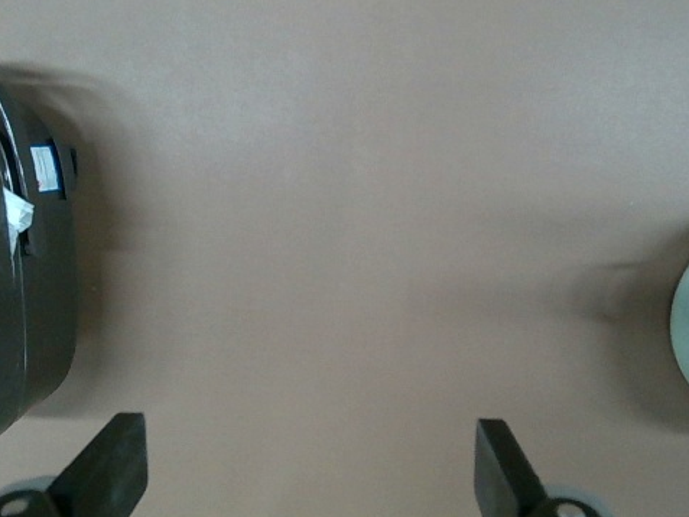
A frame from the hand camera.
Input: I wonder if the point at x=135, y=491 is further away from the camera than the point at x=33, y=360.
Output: No.
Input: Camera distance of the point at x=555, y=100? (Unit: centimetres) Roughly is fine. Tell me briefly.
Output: The camera is 60 cm from the point at x=555, y=100.
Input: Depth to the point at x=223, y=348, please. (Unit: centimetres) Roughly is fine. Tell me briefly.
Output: About 67 cm.
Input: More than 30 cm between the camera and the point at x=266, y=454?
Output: Yes.
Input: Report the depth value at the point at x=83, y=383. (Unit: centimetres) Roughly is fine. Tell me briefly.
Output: Roughly 68 cm.
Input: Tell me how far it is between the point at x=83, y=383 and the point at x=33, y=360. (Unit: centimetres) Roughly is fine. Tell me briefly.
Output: approx 14 cm
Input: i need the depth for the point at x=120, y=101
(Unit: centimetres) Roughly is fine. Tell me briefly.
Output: Estimated at 62 cm.
